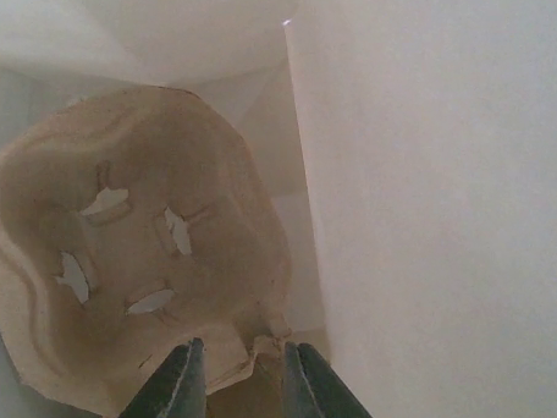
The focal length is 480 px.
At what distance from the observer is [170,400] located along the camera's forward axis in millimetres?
69

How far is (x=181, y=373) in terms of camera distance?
0.08 m

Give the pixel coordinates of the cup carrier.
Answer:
[125, 260]

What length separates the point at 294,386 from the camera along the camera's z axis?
82 millimetres

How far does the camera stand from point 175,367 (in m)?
0.08
